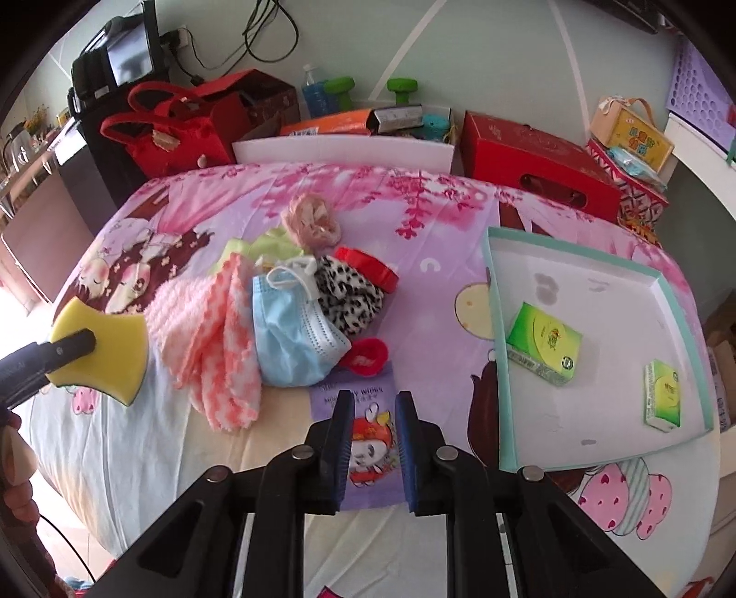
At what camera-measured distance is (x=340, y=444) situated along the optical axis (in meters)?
0.086

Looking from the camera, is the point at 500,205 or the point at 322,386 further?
the point at 500,205

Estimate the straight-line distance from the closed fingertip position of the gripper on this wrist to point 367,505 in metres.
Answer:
0.075

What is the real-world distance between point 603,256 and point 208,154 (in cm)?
69.0

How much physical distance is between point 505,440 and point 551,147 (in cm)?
58.6

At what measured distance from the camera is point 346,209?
0.324m

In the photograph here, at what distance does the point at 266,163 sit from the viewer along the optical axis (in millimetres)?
444

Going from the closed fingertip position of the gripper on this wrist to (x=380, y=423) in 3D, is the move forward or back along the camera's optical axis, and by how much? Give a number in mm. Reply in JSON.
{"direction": "forward", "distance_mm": 50}

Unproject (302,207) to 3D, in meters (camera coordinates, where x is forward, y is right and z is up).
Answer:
(0.243, -0.066, 0.110)

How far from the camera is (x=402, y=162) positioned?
1.323 ft

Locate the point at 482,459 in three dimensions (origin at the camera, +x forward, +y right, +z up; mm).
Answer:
(172, 77, -94)

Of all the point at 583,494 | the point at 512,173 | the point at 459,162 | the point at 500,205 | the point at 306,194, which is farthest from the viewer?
the point at 459,162

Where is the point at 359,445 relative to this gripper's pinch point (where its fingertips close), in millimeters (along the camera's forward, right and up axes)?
(38, -10, -39)

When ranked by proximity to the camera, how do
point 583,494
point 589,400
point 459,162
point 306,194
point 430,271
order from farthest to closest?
point 459,162
point 430,271
point 306,194
point 589,400
point 583,494

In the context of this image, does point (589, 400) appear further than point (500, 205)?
No

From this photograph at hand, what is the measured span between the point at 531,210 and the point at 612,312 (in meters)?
0.184

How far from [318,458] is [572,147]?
0.782 metres

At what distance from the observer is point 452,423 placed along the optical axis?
7.39 inches

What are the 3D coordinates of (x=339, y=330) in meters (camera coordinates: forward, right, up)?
(0.192, -0.023, -0.004)

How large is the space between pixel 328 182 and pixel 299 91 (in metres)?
0.488

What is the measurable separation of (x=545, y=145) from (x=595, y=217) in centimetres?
20.8

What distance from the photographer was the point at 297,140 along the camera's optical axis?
0.403 m

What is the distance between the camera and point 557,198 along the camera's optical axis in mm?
413

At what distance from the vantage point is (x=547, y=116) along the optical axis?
46.7 cm

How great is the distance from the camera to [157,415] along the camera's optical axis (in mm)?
182

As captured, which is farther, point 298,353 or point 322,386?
point 322,386

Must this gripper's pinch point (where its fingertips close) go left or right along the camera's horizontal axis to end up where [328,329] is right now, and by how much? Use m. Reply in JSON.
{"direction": "left", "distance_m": 0.029}
